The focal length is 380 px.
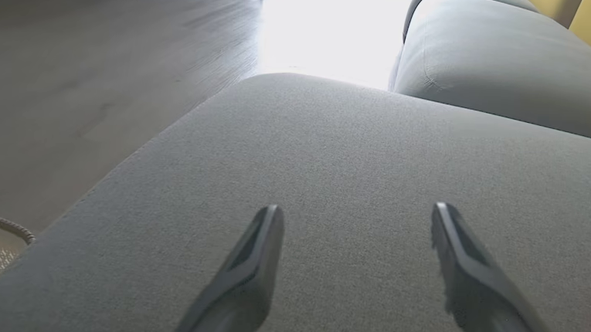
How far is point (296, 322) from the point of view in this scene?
0.673 feet

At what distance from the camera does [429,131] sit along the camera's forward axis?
392mm

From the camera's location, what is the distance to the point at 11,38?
1.477 meters

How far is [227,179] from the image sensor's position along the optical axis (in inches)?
12.02

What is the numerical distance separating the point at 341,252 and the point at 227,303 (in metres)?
0.177

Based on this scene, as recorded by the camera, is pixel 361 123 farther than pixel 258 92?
No

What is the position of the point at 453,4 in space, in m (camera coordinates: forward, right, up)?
(1.198, 0.520, 0.537)

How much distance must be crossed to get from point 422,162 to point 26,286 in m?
0.296

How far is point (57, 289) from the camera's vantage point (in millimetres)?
225

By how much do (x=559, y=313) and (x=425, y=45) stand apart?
744 millimetres

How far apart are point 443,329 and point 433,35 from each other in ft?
2.722

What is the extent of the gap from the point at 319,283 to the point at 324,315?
2.1 centimetres

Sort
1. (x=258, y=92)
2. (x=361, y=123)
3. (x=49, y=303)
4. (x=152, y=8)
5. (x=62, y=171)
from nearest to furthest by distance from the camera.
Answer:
1. (x=49, y=303)
2. (x=361, y=123)
3. (x=258, y=92)
4. (x=62, y=171)
5. (x=152, y=8)

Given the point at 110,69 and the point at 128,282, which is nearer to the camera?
the point at 128,282

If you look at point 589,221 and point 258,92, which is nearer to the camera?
point 589,221

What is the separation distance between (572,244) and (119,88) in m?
1.294

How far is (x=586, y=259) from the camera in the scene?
0.241 m

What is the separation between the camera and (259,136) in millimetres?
364

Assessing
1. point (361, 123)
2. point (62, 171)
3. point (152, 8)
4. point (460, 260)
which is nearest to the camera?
point (460, 260)

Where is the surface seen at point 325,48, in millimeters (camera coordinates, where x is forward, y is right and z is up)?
(1817, 148, 559)

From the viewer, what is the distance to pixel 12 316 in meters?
0.215

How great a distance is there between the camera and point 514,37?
0.883m

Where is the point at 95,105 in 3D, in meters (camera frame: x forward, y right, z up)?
(1.174, -0.564, 0.172)
